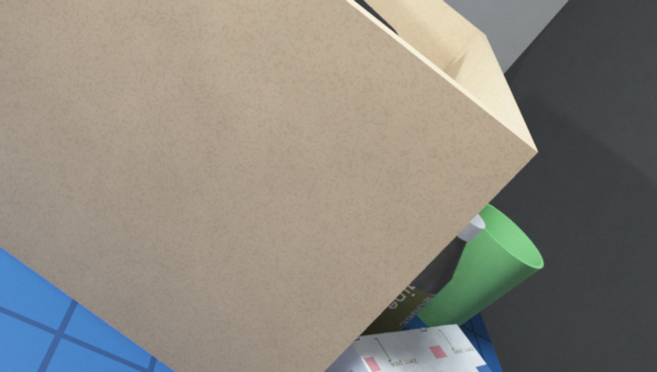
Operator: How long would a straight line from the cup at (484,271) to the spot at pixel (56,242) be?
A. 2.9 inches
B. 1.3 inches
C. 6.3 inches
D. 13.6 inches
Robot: D. 13.6 inches
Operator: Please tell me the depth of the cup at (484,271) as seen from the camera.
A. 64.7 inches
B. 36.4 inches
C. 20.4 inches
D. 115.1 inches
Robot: C. 20.4 inches
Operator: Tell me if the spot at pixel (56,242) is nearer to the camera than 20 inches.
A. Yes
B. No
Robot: A. Yes
